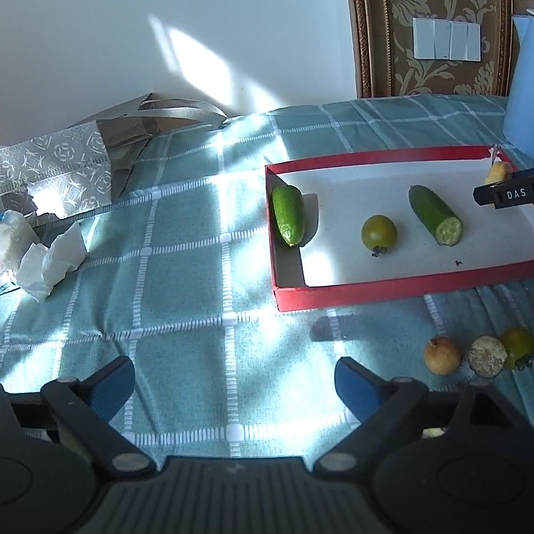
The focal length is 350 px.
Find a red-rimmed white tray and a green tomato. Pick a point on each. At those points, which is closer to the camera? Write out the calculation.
Red-rimmed white tray: at (412, 289), depth ≈ 27.1 cm
Green tomato: at (378, 230), depth ≈ 30.1 cm
Compare the depths: 27.1 < 30.1
Answer: red-rimmed white tray
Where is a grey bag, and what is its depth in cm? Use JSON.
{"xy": [66, 169], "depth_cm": 44.2}
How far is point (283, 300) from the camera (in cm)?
28.9
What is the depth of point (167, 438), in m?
0.250
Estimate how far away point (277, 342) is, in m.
0.287
